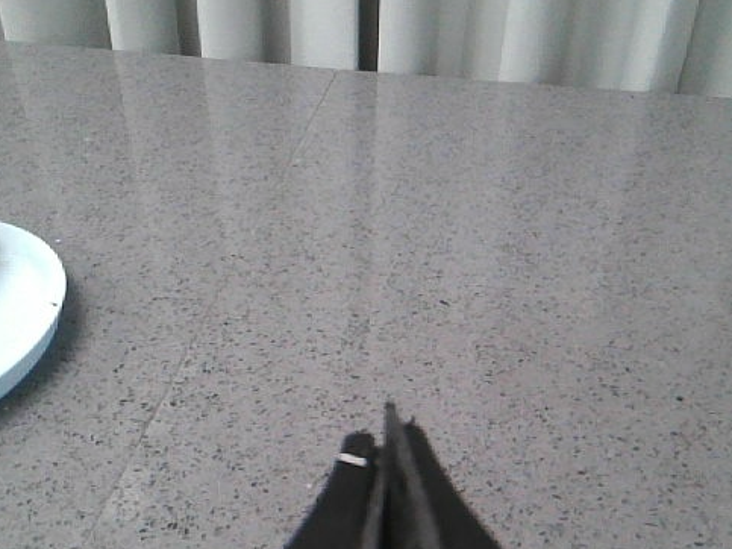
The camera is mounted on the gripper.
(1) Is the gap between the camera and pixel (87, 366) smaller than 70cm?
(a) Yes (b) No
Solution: (a)
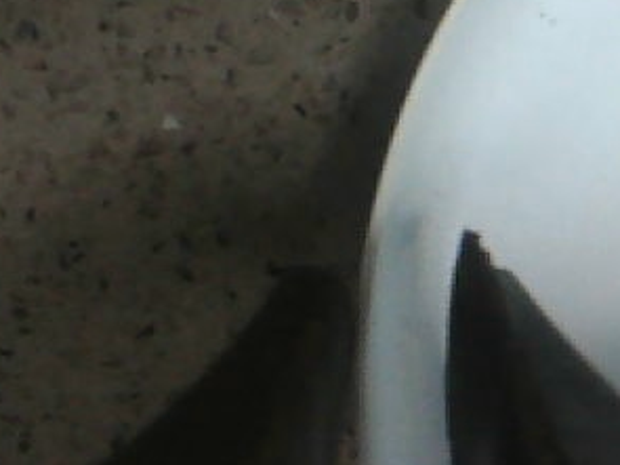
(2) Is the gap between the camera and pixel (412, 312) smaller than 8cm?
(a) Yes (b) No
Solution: (b)
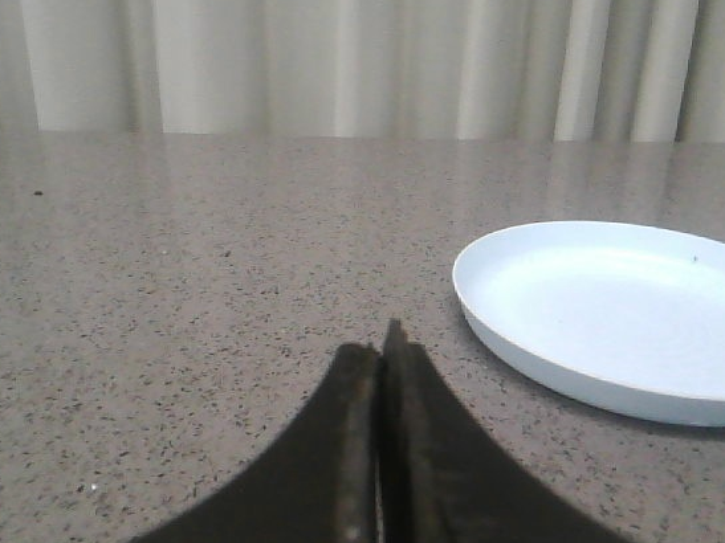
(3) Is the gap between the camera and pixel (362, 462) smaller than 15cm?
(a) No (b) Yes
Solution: (b)
